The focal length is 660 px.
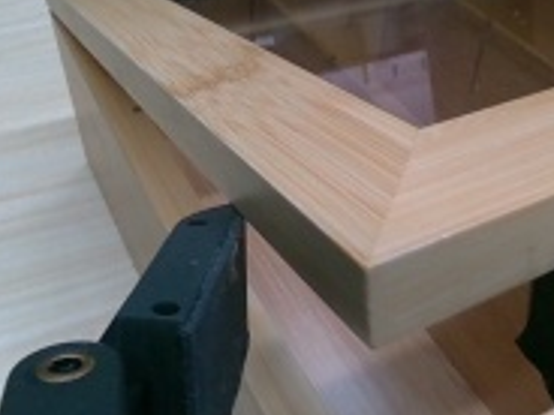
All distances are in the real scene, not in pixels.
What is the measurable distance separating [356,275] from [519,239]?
0.021 metres

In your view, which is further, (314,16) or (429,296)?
(314,16)

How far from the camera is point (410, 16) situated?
0.971 ft

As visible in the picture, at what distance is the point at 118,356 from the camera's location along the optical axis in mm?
71

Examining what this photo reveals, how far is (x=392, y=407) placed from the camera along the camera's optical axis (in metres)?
0.208

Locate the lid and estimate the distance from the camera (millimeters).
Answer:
[480,178], 80 millimeters

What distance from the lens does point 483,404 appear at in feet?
0.680

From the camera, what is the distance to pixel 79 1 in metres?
0.215

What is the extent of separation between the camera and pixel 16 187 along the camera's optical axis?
0.294m

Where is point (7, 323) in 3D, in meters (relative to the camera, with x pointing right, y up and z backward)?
(-0.095, -0.041, -0.240)

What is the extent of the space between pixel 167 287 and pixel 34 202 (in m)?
0.225

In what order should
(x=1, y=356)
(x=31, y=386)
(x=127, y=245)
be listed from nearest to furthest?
(x=31, y=386)
(x=1, y=356)
(x=127, y=245)

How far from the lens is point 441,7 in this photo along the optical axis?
0.300 meters

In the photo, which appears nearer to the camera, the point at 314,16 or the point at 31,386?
the point at 31,386

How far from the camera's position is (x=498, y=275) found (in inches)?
3.05

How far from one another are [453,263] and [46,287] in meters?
0.208

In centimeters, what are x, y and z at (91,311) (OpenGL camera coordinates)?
(-6.6, -3.8, -24.2)
